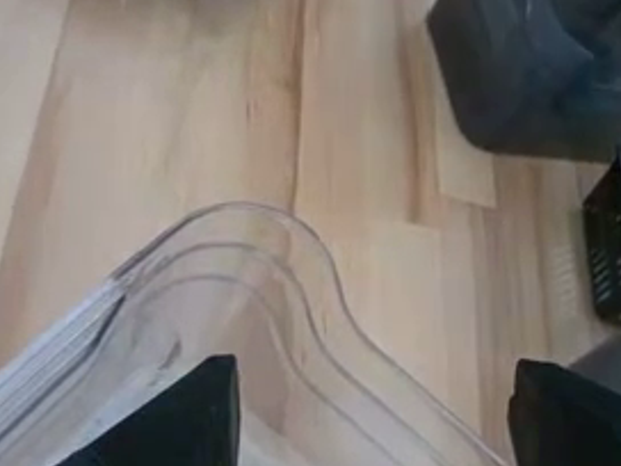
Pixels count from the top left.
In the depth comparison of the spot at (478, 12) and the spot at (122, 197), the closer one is the spot at (122, 197).
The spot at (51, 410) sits 0.314 m from the camera.
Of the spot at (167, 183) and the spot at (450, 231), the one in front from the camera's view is the spot at (167, 183).
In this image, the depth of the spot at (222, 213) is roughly 0.392 m.
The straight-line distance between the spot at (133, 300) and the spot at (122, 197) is 0.056 m.
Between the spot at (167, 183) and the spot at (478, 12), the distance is 0.225 m.
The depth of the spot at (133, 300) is 0.351 m.
